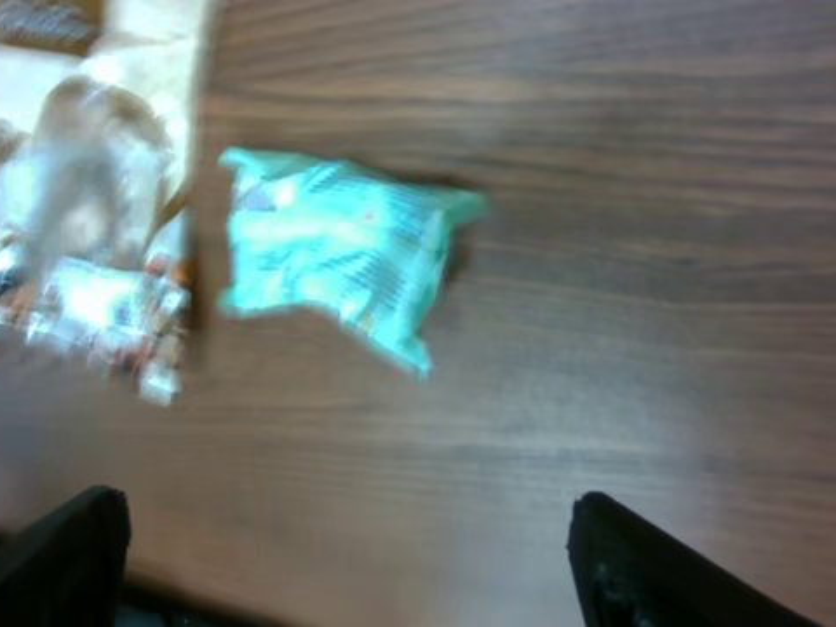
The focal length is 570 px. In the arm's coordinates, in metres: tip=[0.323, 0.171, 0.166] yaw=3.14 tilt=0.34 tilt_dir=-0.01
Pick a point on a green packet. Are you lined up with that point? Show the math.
Green packet: at (340, 232)
Spot straight below the gripper: (498, 235)
Offset right in the image: about -0.064 m
Offset up in the image: about 0.002 m
Image right, in the arm's axes = (cos(yaw), sin(yaw)) = (cos(3.14), sin(3.14)) = (-1.000, 0.002)
Image up, in the arm's axes = (-sin(yaw), cos(yaw)) = (-0.002, -1.000)
Move = offset right * image right + offset up * image up = -0.064 * (-1.000, 0.002) + 0.002 * (-0.002, -1.000) = (0.064, -0.002) m
New position = tip + move = (0.323, 0.171) + (0.064, -0.002) = (0.387, 0.169) m
Distance to move = sqrt(0.064^2 + (-0.002)^2) = 0.064 m
Lined up (within 0.02 m)? 0.064 >= 0.02, so no
